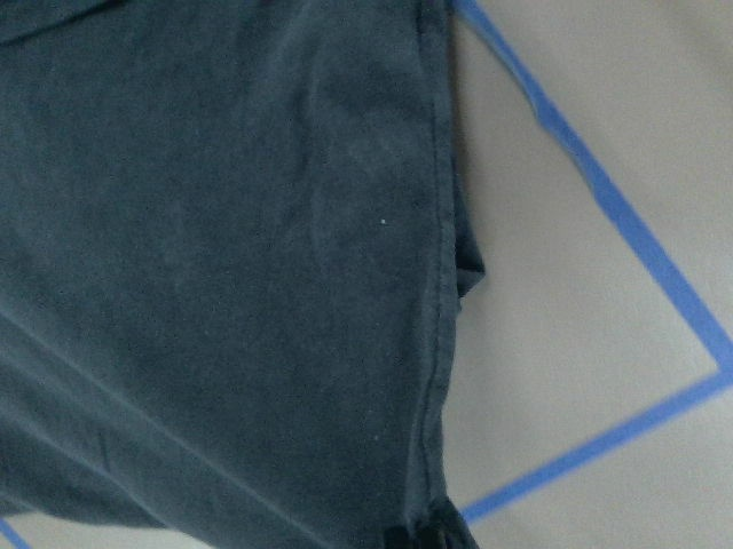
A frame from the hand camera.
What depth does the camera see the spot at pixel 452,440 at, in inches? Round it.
That's 10 inches.
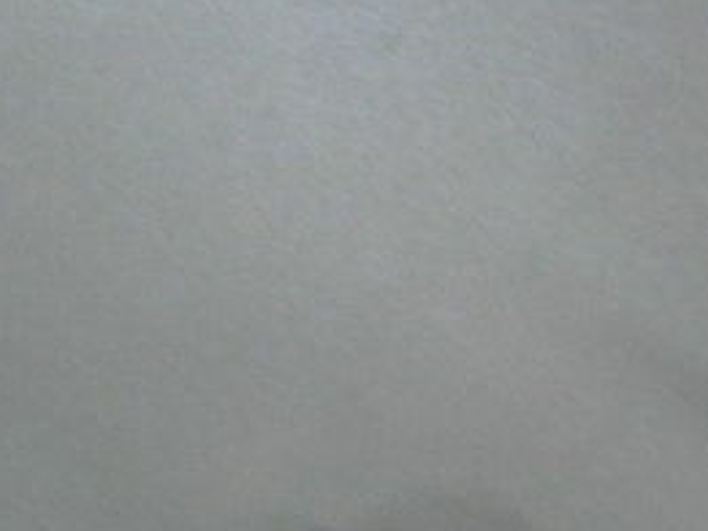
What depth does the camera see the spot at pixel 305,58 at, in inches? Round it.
That's 12 inches.
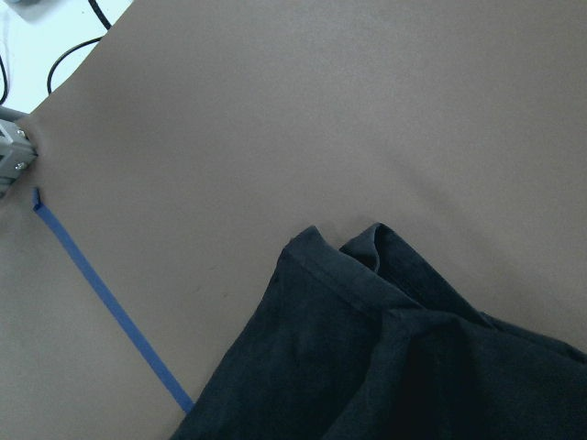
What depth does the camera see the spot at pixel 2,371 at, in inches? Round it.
That's 13 inches.
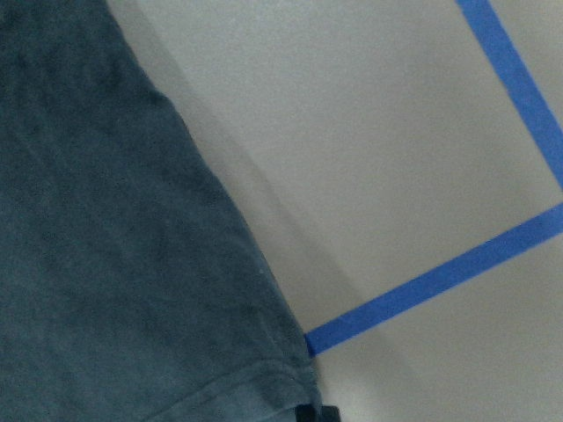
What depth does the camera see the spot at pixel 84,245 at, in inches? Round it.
That's 7 inches.
